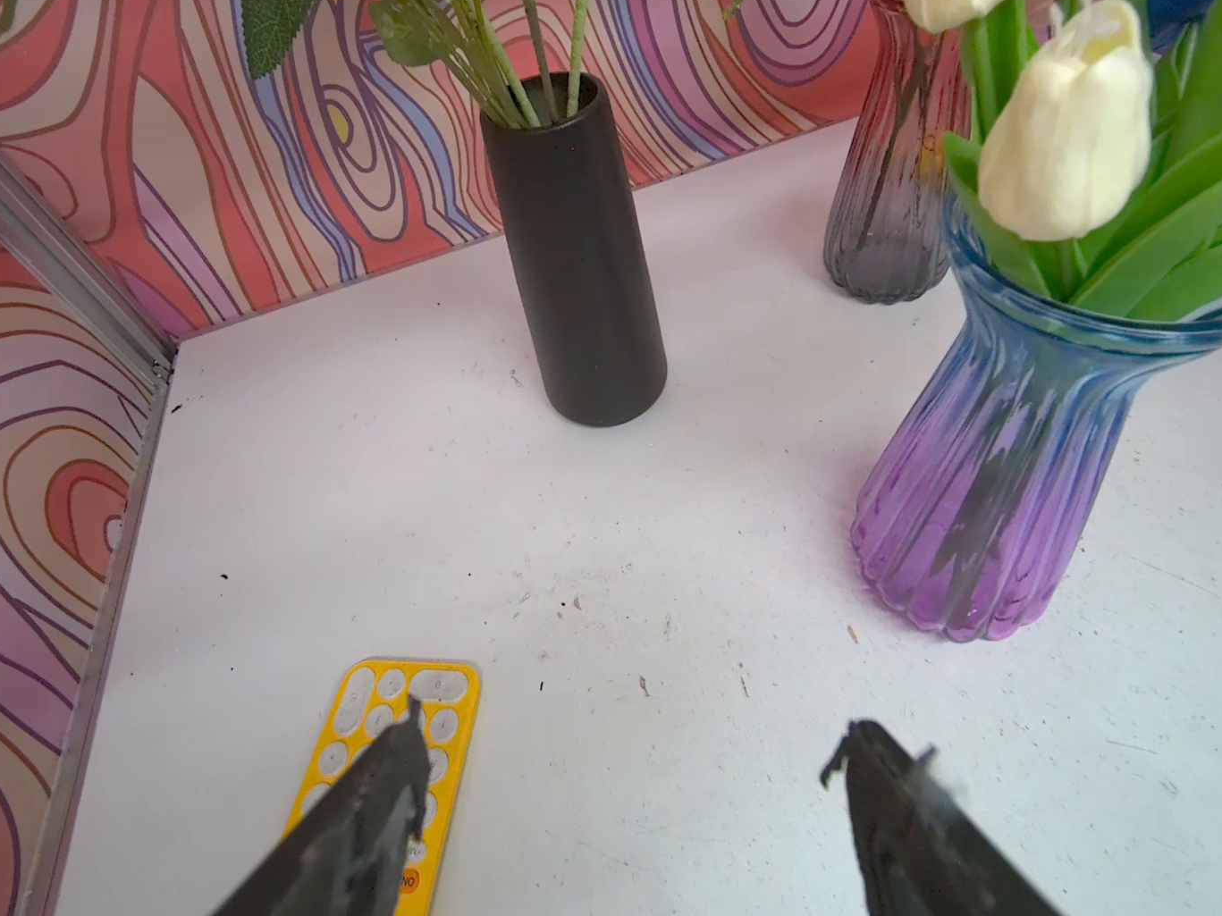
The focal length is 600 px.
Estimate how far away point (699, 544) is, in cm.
38.6
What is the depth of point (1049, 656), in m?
0.32
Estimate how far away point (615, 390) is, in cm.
42.7
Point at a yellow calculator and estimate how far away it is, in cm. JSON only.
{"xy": [383, 681], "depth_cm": 35.5}
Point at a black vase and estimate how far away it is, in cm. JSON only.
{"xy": [561, 181], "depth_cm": 32.2}
